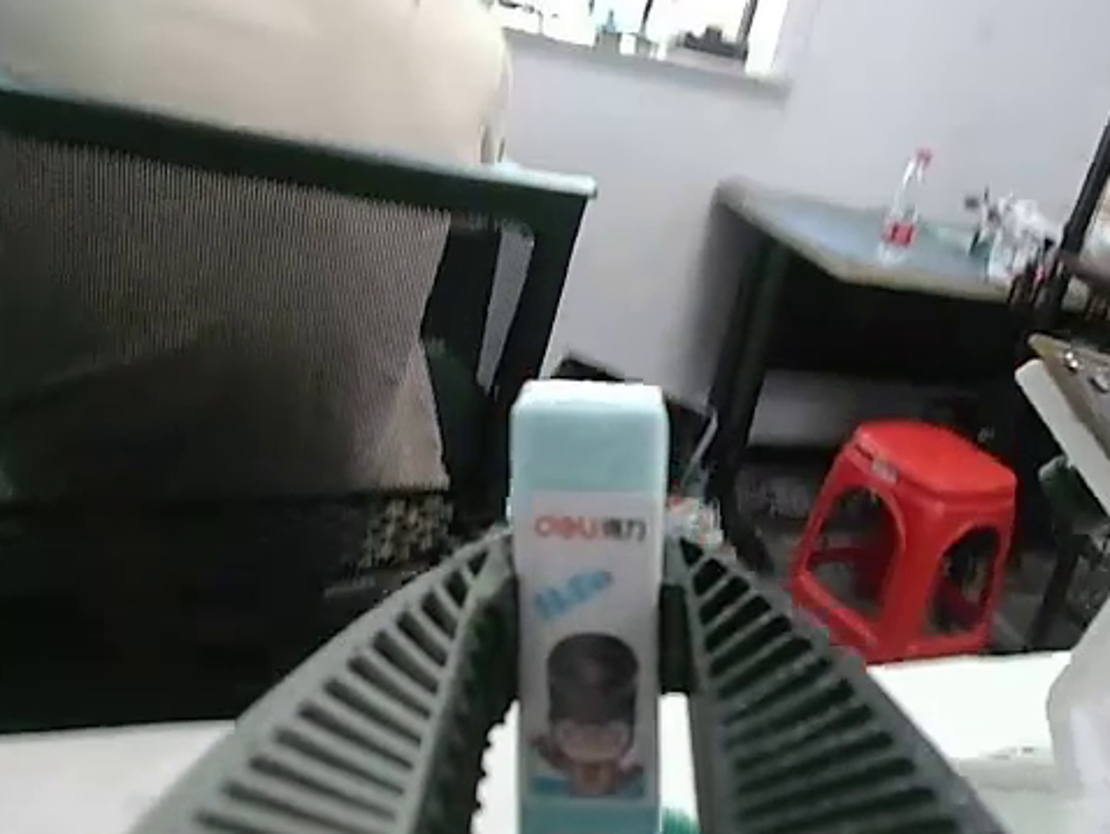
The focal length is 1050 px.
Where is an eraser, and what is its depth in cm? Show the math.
Pixel: (588, 463)
Endpoints: (519, 642), (658, 642)
Size in the image = 658 - 519 = 139 px
True size: about 1.6 cm
Distance from the camera = focal length * true size / size in the image = 1050 * 1.6 / 139 = 12.1 cm
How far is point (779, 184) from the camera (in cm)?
268.0
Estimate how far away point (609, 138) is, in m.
2.508
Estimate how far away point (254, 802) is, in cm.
8.4
